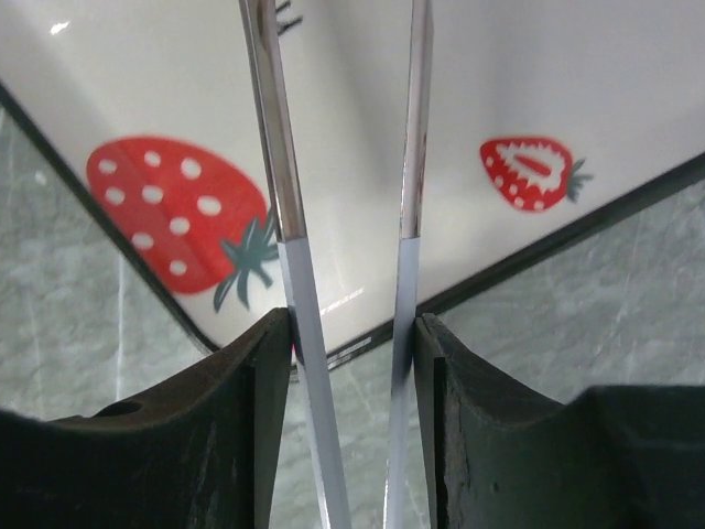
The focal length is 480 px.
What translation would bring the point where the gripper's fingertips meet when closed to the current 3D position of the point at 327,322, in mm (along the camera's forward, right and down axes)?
(66, -12, 8)

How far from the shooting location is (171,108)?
7.46 inches

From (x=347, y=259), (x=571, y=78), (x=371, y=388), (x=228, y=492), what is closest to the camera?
(x=228, y=492)

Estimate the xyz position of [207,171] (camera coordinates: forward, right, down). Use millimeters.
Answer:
(198, -59, -38)

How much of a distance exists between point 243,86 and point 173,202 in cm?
5.7

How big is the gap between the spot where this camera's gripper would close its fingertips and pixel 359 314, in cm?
6.2

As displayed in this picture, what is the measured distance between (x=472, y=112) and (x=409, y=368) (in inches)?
4.00

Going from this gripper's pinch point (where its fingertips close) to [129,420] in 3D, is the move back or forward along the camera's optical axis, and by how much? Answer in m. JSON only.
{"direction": "back", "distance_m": 0.081}

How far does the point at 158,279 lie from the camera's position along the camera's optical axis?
20.3 cm

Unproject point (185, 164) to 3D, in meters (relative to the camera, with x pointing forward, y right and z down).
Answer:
(0.197, -0.068, -0.041)

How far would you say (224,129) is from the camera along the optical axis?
0.19 meters

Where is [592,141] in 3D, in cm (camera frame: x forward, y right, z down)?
(18.4, 9.5, -4.9)

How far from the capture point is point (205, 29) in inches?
7.04

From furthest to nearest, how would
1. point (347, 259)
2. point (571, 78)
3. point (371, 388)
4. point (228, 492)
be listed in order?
point (371, 388)
point (347, 259)
point (571, 78)
point (228, 492)

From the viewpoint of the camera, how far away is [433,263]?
8.01 inches

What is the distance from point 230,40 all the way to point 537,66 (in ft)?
0.38

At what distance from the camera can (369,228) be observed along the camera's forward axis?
0.664ft

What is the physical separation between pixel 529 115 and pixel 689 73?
6.0 centimetres

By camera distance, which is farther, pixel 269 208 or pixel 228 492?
pixel 269 208

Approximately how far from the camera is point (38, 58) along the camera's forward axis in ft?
0.60

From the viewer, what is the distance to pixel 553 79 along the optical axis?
177mm

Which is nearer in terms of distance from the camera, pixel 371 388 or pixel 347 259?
pixel 347 259

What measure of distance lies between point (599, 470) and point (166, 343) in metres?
0.23

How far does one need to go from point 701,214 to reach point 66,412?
31.5cm

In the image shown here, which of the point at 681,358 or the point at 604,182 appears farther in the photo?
the point at 681,358

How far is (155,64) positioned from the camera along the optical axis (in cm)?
18.4

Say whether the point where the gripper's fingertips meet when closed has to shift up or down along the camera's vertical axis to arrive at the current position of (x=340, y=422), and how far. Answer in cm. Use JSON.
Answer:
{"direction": "down", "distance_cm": 6.2}
